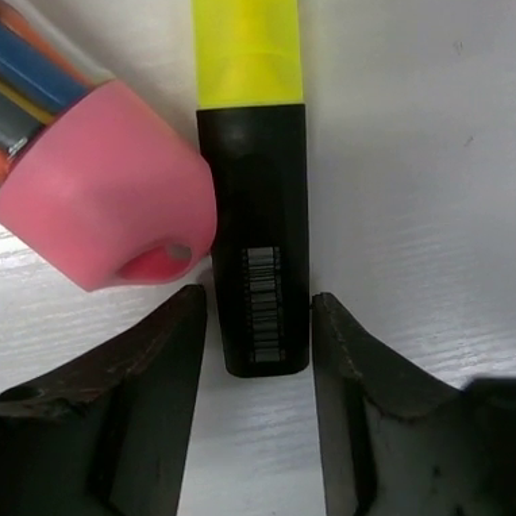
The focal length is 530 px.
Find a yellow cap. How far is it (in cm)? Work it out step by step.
Position in the image: (245, 7)
Opposite edges: (196, 39), (298, 33)
Span in pixels = √((298 − 196)² + (39 − 33)²) = 102 px
Actual span ≈ 2.5 cm
Depth = focal length × actual span ÷ span in pixels = 530 × 2.5 ÷ 102 = 13.0 cm
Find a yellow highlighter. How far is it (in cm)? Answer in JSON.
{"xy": [251, 115], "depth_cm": 12.9}
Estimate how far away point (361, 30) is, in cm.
14.1
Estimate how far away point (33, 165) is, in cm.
10.4
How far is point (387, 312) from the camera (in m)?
0.156
